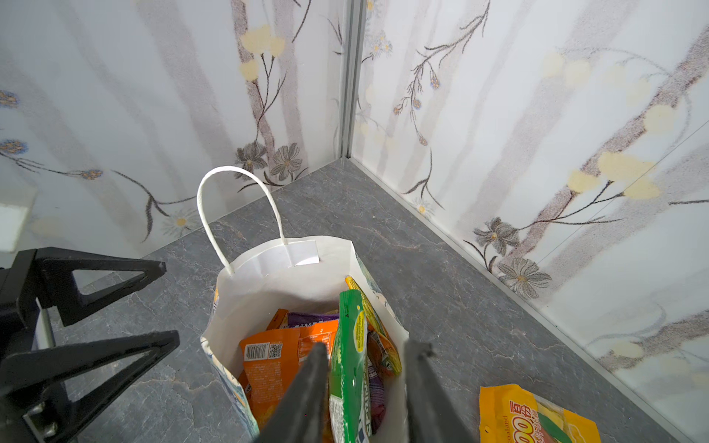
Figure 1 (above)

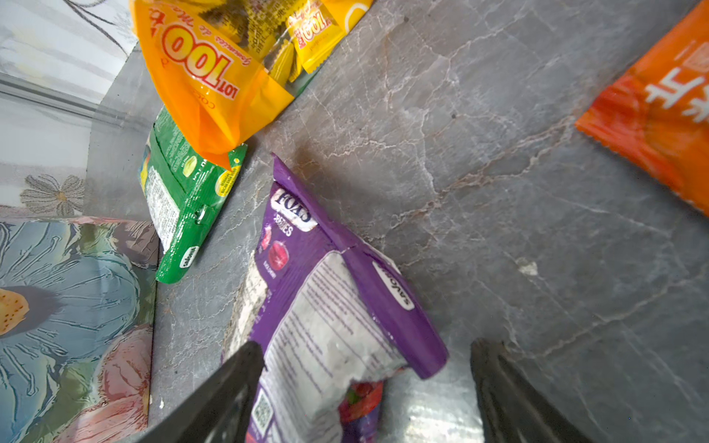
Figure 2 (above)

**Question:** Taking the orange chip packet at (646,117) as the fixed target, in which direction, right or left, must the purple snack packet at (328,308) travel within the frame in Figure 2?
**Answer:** right

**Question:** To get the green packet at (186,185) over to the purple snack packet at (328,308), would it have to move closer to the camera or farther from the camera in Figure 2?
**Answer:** closer

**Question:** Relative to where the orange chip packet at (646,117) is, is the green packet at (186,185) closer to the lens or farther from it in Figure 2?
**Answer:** farther

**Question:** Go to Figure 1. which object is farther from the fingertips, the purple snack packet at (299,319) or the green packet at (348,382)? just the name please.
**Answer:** purple snack packet

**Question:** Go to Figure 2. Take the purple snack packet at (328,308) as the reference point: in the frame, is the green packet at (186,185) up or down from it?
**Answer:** up

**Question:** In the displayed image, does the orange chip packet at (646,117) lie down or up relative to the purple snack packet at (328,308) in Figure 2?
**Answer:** up

